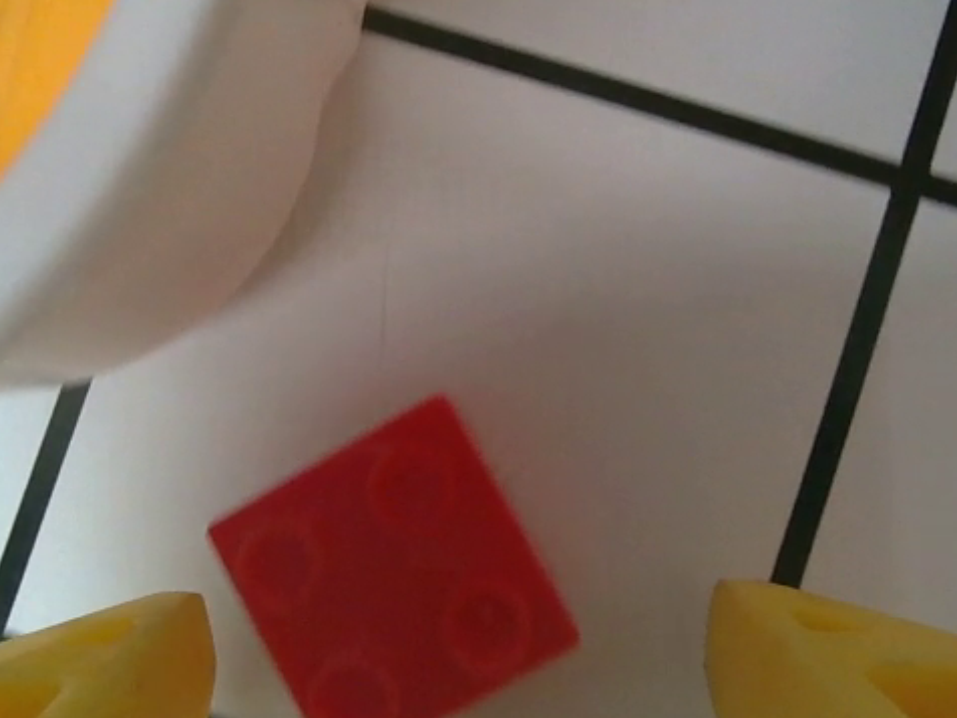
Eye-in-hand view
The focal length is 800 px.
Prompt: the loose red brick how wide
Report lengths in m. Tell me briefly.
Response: About 0.030 m, judging by the image.

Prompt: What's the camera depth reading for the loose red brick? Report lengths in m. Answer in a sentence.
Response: That's 0.085 m.

